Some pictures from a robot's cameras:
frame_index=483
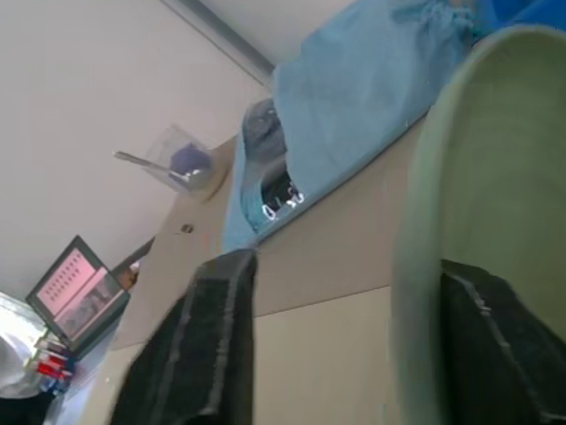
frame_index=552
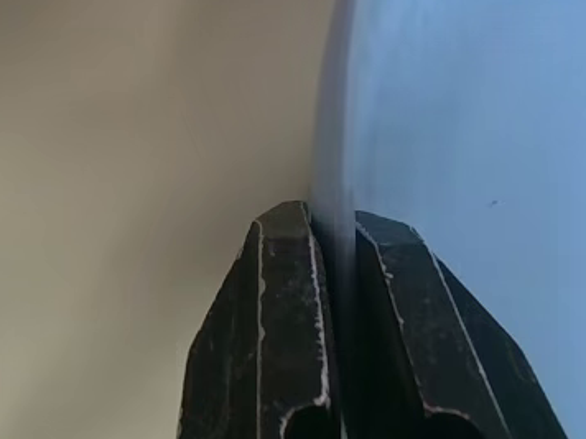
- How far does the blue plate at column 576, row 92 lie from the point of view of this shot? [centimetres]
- 13.7 centimetres from the camera.
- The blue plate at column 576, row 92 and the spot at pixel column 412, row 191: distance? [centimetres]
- Looks like 5.0 centimetres.
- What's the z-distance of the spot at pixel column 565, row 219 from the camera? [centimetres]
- Approximately 13.2 centimetres.
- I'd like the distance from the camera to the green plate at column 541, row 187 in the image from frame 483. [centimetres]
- The depth is 15.2 centimetres.
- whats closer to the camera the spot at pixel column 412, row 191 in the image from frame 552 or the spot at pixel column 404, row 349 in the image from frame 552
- The spot at pixel column 404, row 349 in the image from frame 552 is closer to the camera.
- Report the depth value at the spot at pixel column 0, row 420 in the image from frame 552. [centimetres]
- About 10.9 centimetres from the camera.
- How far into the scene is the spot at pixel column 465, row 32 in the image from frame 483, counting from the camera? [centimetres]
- I'd estimate 47.0 centimetres.
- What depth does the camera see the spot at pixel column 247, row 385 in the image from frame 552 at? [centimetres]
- Around 6.2 centimetres.
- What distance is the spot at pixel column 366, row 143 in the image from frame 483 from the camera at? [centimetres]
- That's 49.6 centimetres.
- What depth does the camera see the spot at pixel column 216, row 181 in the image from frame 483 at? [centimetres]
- Looks like 83.1 centimetres.
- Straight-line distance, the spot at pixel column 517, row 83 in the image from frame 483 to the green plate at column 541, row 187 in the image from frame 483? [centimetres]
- Around 3.2 centimetres.
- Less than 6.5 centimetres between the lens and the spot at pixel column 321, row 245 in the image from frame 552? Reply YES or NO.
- NO
